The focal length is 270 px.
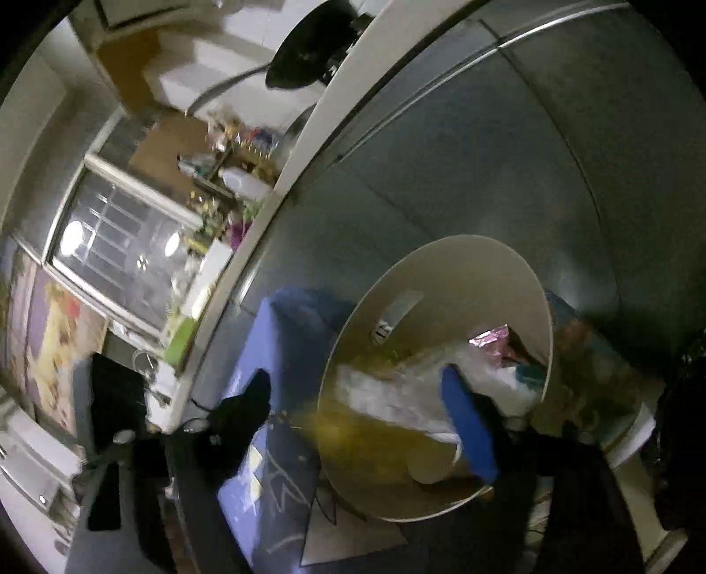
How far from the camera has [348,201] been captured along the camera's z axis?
0.608 m

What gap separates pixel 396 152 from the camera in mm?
339

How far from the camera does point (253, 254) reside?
2.522ft

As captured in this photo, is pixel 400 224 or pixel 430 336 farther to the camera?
pixel 400 224

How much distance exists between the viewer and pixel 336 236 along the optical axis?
2.801 ft

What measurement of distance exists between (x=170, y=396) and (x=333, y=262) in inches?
42.77

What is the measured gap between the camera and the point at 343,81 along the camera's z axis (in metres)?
0.225

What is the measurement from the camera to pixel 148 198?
1042 millimetres

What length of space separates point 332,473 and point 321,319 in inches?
12.04

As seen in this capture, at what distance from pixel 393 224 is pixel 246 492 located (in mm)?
572

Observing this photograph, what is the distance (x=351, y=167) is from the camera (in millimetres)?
440

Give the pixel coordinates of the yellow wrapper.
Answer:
[344,431]

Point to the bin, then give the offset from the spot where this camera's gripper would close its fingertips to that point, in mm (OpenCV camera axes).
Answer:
(441,247), offset (68, -80, 78)

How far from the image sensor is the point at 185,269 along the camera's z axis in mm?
1157

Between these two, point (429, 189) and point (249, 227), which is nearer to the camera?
point (429, 189)

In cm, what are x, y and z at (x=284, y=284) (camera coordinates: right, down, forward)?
(-22.1, -5.5, 81.8)

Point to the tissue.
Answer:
(397, 398)

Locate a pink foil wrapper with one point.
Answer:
(490, 340)

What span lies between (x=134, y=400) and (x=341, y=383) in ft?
0.645

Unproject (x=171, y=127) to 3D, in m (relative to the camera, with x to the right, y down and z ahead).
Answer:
(-1.021, -0.965, 1.003)

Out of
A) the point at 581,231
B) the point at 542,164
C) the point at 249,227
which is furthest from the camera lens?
the point at 249,227
